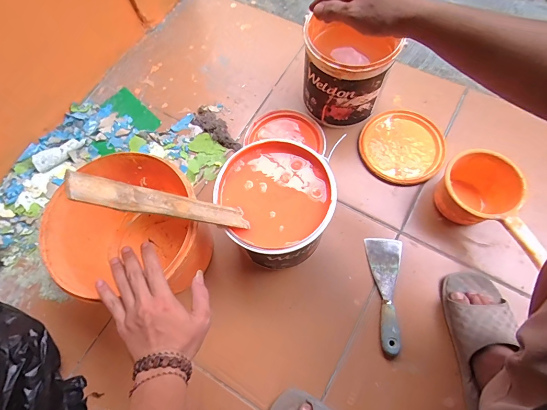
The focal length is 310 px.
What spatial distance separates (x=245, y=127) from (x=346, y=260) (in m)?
0.368

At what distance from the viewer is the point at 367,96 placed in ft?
1.996

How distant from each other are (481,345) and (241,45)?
816 millimetres

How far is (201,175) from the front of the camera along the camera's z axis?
664mm

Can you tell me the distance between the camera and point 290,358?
0.558m

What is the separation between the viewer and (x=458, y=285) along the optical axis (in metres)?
0.559

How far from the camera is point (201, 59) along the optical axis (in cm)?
78.9

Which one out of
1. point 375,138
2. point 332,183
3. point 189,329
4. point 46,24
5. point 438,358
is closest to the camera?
point 189,329

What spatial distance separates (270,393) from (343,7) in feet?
1.912

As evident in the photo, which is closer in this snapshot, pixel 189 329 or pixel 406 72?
pixel 189 329

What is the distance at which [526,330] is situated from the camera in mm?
301

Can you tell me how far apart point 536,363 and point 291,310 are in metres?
0.366

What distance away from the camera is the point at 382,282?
57.3cm

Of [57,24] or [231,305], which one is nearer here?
[231,305]

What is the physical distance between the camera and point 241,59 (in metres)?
0.788

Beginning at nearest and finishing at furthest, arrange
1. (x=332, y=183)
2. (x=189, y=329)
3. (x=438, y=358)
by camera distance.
(x=189, y=329) < (x=332, y=183) < (x=438, y=358)

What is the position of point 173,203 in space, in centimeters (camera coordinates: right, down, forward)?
(-12.2, -0.2, 37.7)

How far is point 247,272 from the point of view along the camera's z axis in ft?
1.932

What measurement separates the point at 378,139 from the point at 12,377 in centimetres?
77.3

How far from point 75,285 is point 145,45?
0.660 meters

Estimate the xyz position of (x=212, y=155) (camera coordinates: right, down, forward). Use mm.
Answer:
(-136, -111, 684)

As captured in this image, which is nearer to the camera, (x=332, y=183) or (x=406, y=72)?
(x=332, y=183)

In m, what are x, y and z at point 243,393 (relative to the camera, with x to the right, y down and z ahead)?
(-0.051, 0.322, 0.527)
